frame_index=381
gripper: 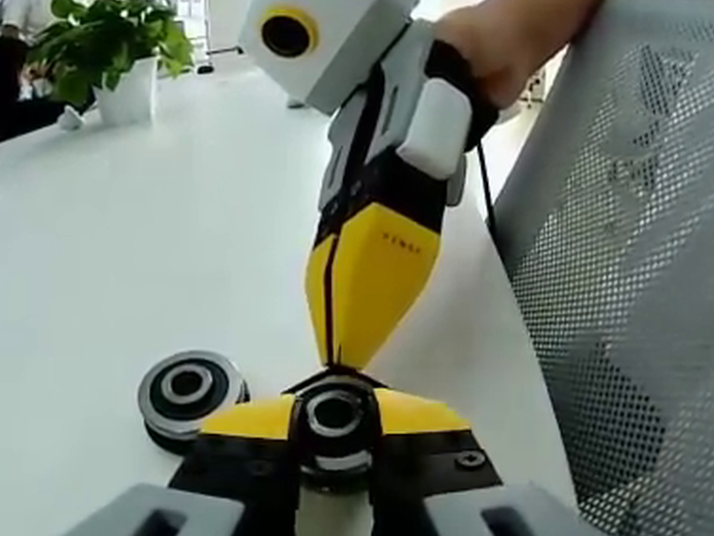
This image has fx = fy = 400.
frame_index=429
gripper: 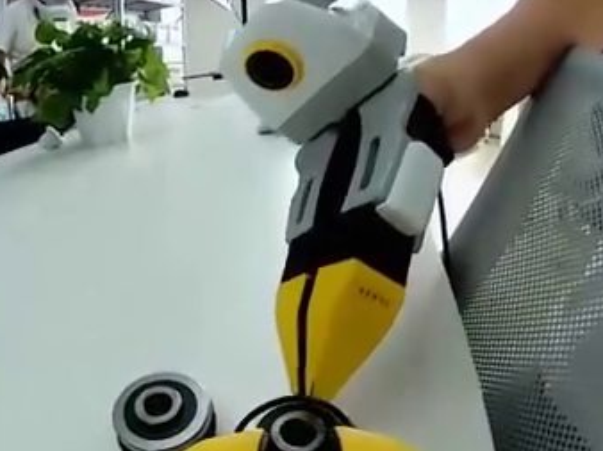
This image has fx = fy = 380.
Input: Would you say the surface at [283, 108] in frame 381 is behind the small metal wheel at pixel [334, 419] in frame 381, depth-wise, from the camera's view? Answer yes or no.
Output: Yes.
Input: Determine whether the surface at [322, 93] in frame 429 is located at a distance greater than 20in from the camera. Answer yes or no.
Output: No.
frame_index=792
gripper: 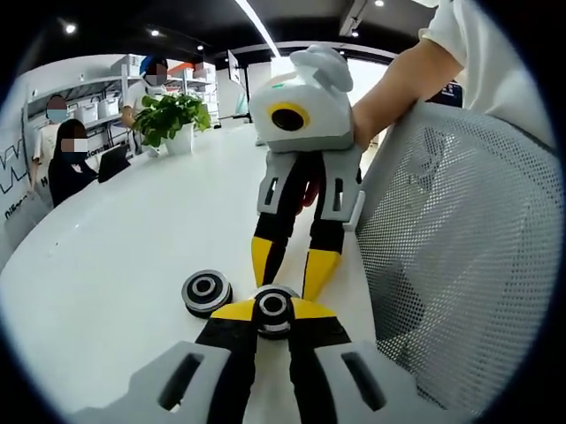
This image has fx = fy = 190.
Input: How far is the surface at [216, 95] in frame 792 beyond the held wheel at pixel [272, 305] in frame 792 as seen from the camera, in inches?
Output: Around 149.6in.
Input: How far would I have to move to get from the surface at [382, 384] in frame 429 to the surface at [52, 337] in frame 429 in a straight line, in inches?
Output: Around 7.7in.
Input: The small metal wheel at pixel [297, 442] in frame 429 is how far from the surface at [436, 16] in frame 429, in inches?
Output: Around 232.2in.
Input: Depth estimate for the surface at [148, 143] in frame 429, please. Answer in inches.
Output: Around 27.6in.
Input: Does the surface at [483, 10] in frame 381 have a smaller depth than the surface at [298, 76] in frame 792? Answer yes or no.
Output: No.
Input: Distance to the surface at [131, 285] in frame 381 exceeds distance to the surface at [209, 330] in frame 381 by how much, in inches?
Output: Around 1.3in.
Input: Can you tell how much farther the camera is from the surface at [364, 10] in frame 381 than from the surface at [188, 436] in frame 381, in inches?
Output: Around 1.1in.
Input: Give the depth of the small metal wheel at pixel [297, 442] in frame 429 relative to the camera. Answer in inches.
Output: Around 4.5in.
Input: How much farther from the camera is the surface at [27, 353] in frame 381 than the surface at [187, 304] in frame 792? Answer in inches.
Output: 1.7in.
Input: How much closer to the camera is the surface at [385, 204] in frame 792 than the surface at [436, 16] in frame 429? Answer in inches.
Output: 176.1in.
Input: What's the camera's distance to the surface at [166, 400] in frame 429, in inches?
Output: Around 5.3in.
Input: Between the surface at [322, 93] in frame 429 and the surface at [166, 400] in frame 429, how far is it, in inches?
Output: Around 5.9in.
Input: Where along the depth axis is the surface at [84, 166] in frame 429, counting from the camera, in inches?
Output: Around 22.8in.
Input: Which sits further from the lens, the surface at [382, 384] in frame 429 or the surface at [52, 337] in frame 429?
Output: The surface at [52, 337] in frame 429.
